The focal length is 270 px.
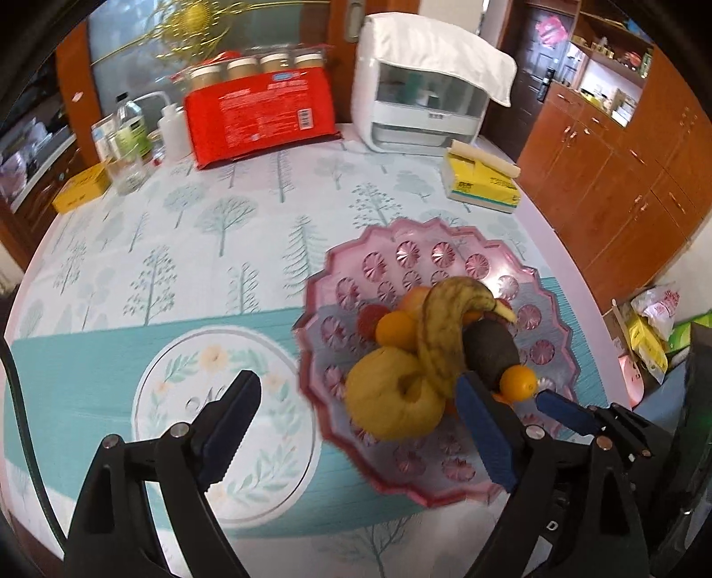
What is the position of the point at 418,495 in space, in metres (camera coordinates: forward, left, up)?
(0.142, -0.042, -0.127)

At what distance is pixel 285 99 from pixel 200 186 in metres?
0.22

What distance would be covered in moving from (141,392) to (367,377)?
0.24 meters

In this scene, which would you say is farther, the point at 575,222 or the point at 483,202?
the point at 575,222

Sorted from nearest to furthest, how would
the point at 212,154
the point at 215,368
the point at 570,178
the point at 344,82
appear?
the point at 215,368 → the point at 212,154 → the point at 344,82 → the point at 570,178

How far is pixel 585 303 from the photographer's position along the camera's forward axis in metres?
0.34

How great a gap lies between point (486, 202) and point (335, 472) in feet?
1.50

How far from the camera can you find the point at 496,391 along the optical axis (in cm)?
20.7

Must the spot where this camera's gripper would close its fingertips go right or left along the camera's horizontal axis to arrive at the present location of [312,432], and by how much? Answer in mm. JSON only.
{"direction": "left", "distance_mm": 37}

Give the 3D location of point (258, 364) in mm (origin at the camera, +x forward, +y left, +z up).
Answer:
(250, 93, -61)

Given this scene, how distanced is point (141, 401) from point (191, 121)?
446 millimetres

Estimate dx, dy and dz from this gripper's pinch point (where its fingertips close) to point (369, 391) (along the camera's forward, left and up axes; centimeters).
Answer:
(3.6, -1.0, -2.2)

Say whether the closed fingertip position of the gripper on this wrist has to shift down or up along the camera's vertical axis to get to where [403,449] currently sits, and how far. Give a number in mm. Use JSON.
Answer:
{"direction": "down", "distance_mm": 79}

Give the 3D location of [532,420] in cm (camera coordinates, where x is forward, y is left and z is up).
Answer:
(19.7, -16.5, -11.1)

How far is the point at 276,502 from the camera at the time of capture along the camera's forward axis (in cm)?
18.3

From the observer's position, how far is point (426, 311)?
19.0cm

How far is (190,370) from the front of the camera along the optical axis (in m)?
0.24

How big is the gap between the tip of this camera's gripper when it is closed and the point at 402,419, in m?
0.06

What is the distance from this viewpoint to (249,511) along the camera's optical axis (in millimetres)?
174

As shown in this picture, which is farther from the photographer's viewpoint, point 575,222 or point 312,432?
point 575,222

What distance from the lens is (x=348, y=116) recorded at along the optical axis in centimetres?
54.3

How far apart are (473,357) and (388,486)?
0.14 m

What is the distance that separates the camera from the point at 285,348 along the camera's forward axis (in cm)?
26.2

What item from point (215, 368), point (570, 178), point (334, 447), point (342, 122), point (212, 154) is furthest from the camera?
point (570, 178)

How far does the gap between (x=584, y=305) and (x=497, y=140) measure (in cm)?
295.9

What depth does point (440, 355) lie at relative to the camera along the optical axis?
0.543 ft
